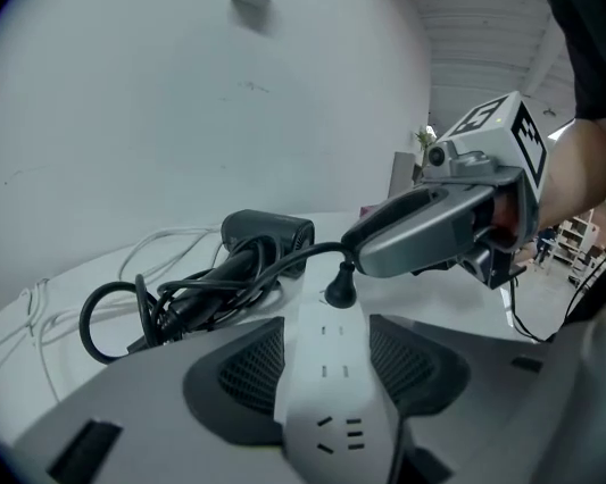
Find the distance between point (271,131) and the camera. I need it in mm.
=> About 381 mm.
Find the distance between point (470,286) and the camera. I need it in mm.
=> About 184 mm.
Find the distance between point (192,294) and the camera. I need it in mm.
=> About 126 mm.
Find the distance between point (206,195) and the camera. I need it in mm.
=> About 342 mm.
